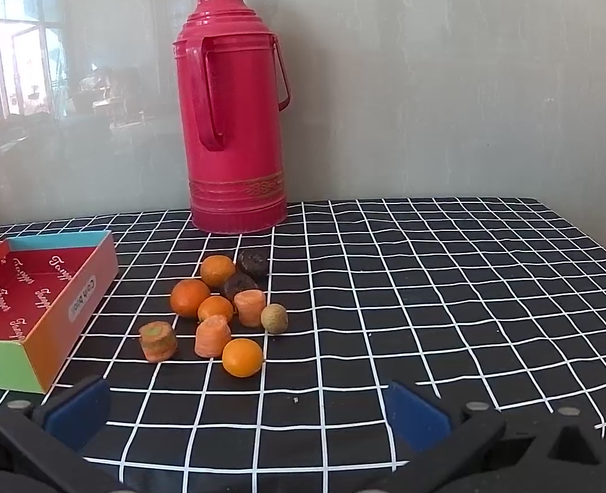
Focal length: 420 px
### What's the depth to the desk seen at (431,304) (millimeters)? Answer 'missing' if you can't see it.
418 mm

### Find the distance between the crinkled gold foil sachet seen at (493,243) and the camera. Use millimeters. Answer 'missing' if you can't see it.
missing

